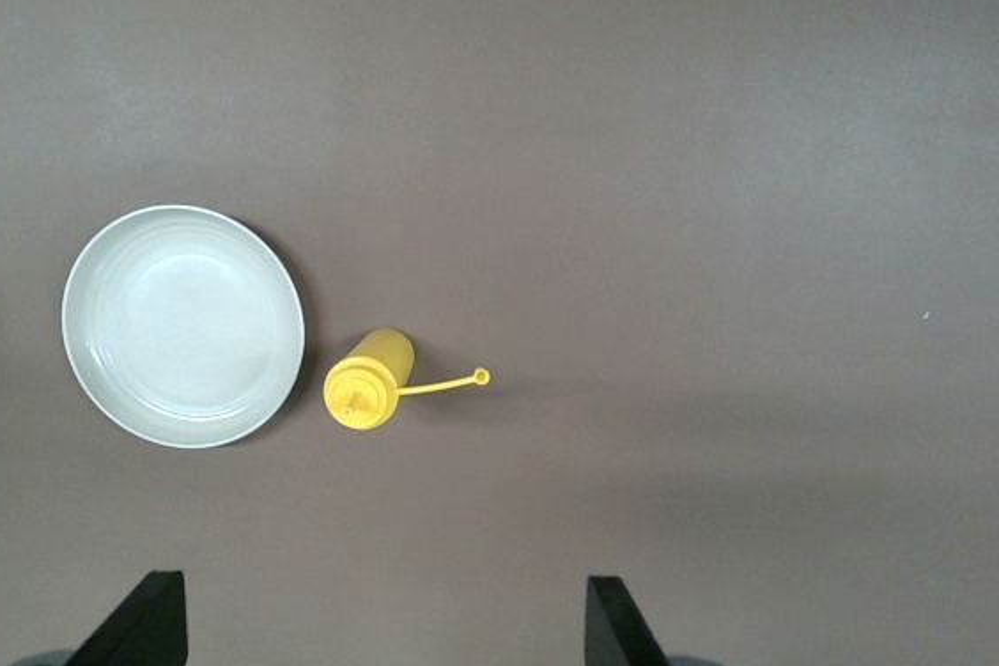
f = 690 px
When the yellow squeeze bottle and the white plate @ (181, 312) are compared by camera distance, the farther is the white plate.
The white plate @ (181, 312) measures 0.197 meters across.
